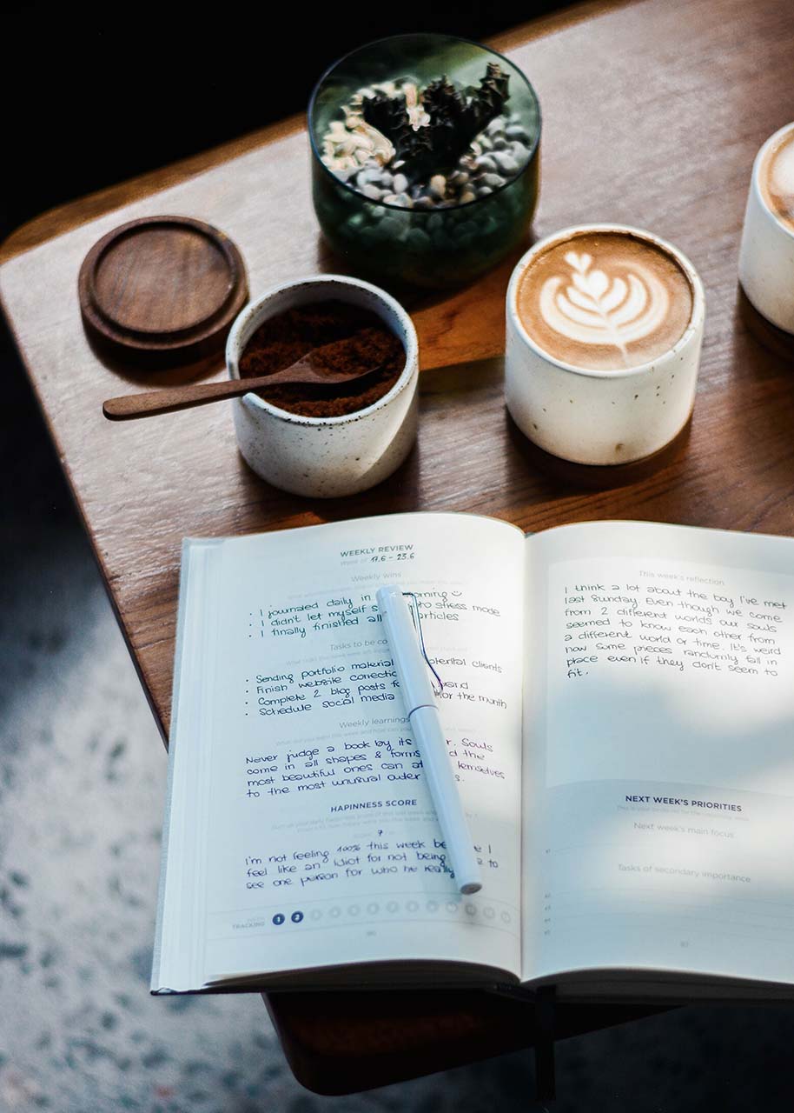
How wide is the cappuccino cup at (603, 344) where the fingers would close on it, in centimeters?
around 8.5 centimeters

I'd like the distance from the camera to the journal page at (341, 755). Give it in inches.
around 28.8 inches

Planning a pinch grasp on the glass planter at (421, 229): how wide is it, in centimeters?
around 11.8 centimeters

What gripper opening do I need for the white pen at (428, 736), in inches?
around 0.4 inches

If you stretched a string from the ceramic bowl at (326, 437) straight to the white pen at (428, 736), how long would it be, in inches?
around 5.7 inches

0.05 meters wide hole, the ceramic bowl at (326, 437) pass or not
no

